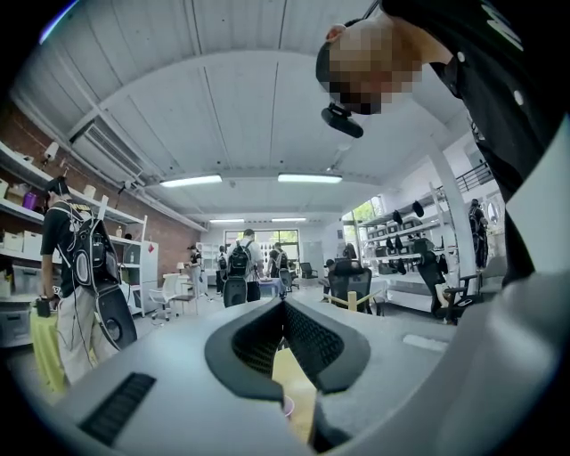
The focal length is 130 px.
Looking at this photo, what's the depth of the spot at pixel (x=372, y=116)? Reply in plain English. It's roughly 134 cm from the lens.
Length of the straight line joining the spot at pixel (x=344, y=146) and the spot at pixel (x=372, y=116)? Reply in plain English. Roughly 62 cm.
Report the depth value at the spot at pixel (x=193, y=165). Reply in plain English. Roughly 219 cm.
